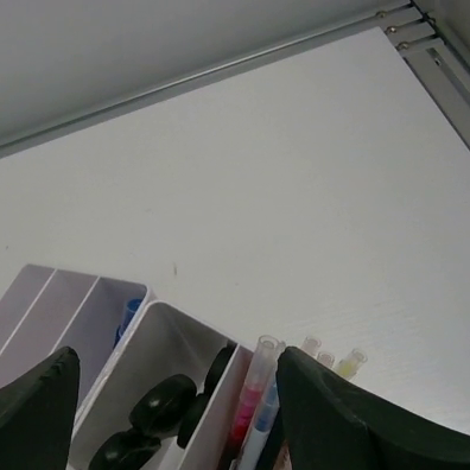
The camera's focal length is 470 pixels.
Query: How far past the fingertips, in the pointing direction, is the blue pen in cm? Round it.
Result: 3 centimetres
Query: What lateral offset separates the blue pen from the gripper's fingertips in cm? Round it.
Result: Right by 4 centimetres
